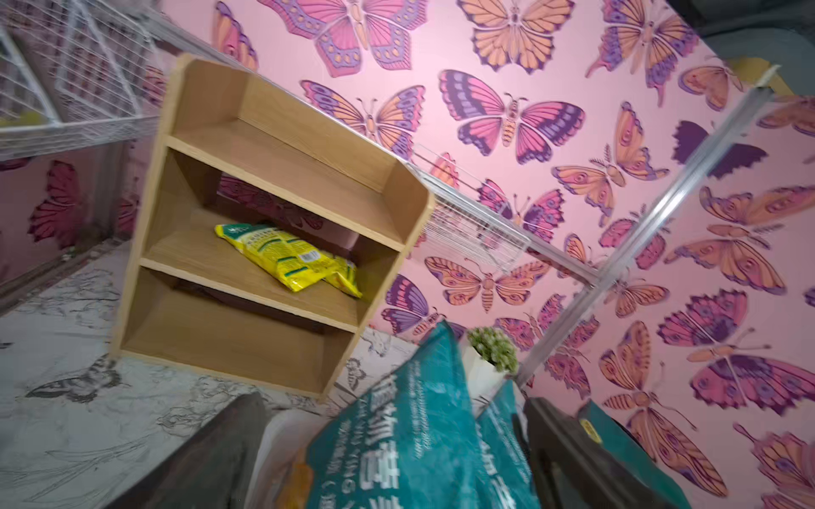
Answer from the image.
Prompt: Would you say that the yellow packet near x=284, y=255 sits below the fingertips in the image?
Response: No.

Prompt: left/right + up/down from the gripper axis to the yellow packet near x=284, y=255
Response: Left by 16.9 centimetres; down by 11.7 centimetres.

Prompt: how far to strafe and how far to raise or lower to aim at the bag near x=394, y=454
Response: Right by 0.0 centimetres; down by 14.2 centimetres.

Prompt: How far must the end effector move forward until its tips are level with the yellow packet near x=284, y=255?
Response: 32.7 centimetres.

